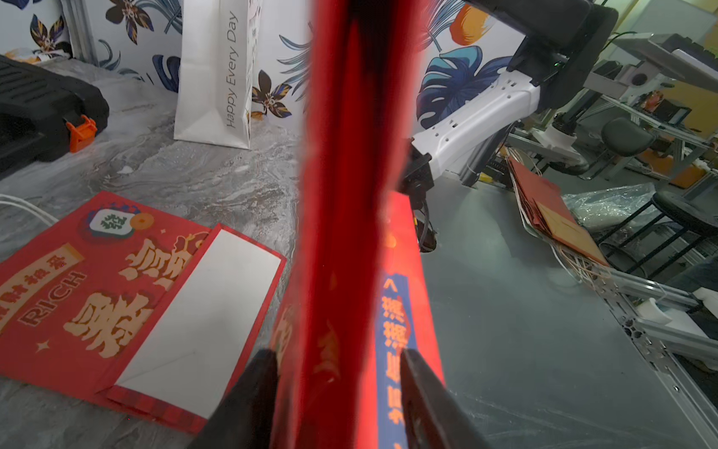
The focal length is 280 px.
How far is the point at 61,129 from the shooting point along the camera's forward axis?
0.37 meters

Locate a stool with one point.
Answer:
(683,222)

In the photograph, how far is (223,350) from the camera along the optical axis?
11.98 inches

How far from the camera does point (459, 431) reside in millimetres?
66

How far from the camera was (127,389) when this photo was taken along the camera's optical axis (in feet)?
0.83

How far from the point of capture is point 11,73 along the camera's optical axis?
0.37 m

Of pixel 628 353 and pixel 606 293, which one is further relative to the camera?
pixel 606 293

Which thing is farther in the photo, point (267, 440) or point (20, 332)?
point (20, 332)

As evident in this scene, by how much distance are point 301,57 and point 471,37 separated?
0.38 m

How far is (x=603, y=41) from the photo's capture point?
38.6 cm

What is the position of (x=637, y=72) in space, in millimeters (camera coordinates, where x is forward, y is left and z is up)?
(656, -618, 318)

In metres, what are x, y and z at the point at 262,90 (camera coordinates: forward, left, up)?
(0.694, 0.248, 0.323)

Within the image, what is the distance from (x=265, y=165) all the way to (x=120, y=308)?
1.084 ft

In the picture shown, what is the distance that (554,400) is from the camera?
0.41m

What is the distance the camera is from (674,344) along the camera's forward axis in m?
0.59

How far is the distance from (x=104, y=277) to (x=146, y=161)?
8.73 inches

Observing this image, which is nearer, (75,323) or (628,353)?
(75,323)

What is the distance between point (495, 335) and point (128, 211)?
550 millimetres
